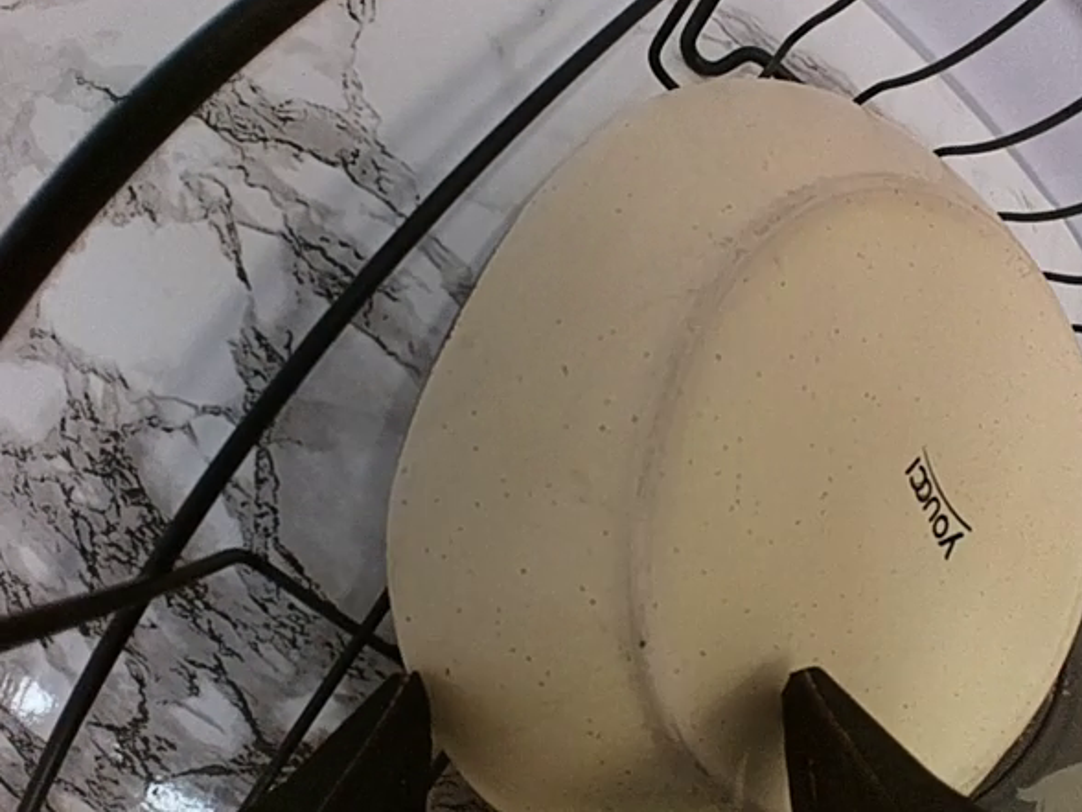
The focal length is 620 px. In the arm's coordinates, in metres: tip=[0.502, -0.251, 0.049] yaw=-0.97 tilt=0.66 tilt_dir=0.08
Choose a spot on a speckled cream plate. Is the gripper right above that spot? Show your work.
Speckled cream plate: pixel (755, 424)
Where the gripper would land: (606, 706)
Gap right in the picture ~ 0.019 m
Gap up in the picture ~ 0.045 m
Picture right, in the arm's axes = (cos(yaw), sin(yaw)) = (cos(-0.97), sin(-0.97)) = (0.565, -0.825)
Picture up, in the arm's axes = (-sin(yaw), cos(yaw)) = (0.825, 0.565)
Move = gap right * picture right + gap up * picture up = 0.019 * (0.565, -0.825) + 0.045 * (0.825, 0.565) = (0.048, 0.010) m
Target = tip + move = (0.502, -0.251) + (0.048, 0.010) = (0.550, -0.241) m
Length of the move = sqrt(0.048**2 + 0.010**2) = 0.049 m
Lined up (within 0.02 m)? 0.049 >= 0.02, so no
